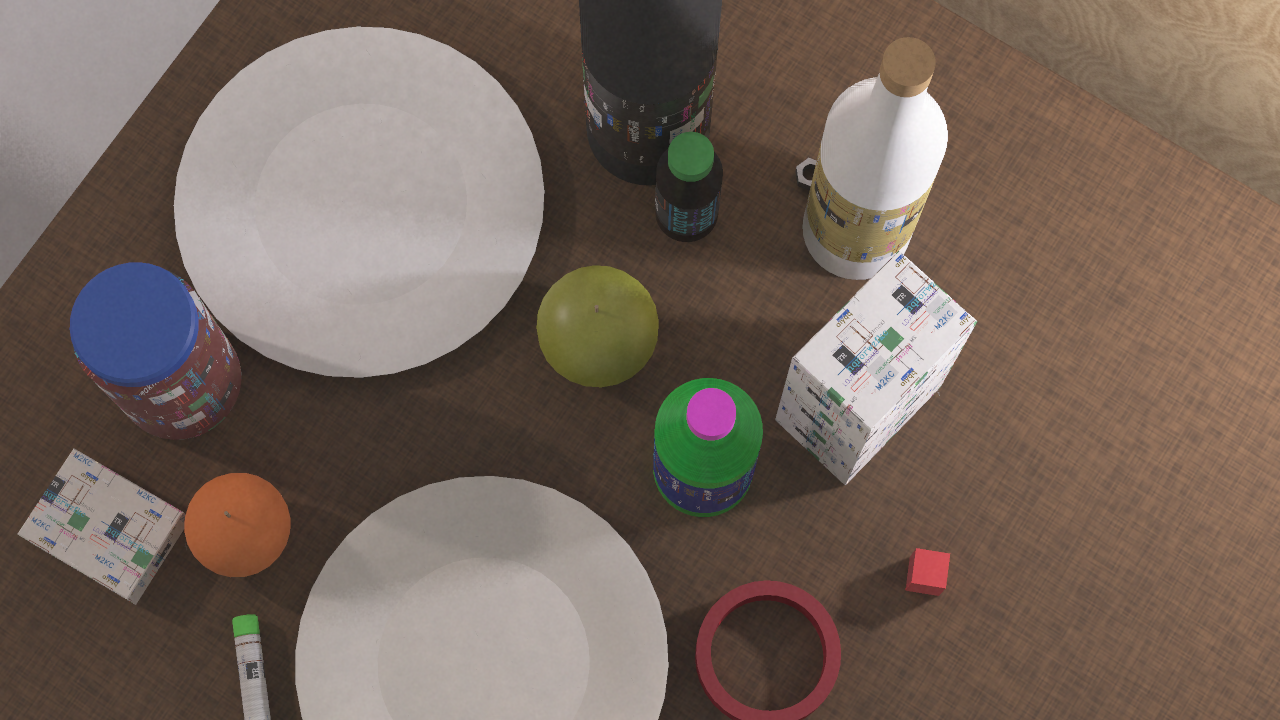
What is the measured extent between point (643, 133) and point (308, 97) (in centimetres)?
26.3

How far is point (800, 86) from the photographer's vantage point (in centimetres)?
154.9

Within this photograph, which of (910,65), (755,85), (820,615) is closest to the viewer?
(910,65)

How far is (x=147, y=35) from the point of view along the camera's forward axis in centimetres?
225.9

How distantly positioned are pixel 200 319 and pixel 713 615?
15.12 inches

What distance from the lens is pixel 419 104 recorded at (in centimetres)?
153.8

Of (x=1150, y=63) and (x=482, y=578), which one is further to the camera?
(x=1150, y=63)

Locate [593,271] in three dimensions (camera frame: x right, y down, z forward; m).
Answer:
(-0.031, -0.059, 1.446)

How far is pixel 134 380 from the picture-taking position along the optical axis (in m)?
1.336

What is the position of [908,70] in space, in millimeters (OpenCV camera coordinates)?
(152, -164, 1230)

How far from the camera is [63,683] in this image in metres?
1.440

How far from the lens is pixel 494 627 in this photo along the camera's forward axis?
1.446m

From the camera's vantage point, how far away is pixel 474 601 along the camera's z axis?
145.0cm

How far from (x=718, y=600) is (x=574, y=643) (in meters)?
0.101

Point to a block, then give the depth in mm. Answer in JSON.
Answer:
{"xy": [927, 572], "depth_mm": 1427}

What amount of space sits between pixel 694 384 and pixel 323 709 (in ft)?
1.070

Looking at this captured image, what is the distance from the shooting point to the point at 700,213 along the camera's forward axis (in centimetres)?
146.3

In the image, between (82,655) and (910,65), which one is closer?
(910,65)
